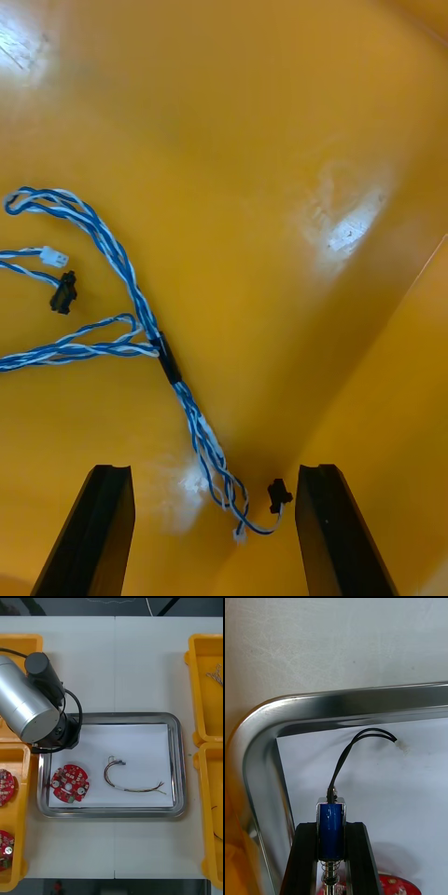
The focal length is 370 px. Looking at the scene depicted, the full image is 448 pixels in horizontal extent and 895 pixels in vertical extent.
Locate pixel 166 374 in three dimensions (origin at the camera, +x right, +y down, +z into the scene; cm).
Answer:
(-1.8, 2.9, 13.8)

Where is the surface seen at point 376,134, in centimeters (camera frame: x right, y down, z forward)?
(5.5, -5.6, 12.5)

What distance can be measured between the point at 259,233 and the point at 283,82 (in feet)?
0.162

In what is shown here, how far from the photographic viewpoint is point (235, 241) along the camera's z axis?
0.430 feet

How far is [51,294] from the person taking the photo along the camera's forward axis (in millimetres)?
130

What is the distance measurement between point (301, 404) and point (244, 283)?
0.188ft

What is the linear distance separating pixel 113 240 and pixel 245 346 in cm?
6.2

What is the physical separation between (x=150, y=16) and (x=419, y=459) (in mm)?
155

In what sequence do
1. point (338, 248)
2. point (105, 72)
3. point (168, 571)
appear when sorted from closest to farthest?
point (105, 72)
point (338, 248)
point (168, 571)

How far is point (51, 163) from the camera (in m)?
0.119

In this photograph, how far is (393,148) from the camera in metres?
0.127

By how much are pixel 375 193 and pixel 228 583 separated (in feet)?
0.592

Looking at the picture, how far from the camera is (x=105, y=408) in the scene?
14.4 centimetres

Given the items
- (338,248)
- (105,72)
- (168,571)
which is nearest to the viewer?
(105,72)

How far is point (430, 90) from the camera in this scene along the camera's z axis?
4.82 inches

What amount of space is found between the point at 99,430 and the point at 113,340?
0.040m

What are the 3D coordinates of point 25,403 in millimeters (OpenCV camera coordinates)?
(-73, 41, 140)

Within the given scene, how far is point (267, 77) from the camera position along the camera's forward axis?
118mm

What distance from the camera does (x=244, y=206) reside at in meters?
0.128

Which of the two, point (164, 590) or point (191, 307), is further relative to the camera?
point (164, 590)

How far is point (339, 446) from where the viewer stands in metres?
0.140

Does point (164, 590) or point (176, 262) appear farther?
point (164, 590)

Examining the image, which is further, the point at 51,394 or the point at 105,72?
the point at 51,394
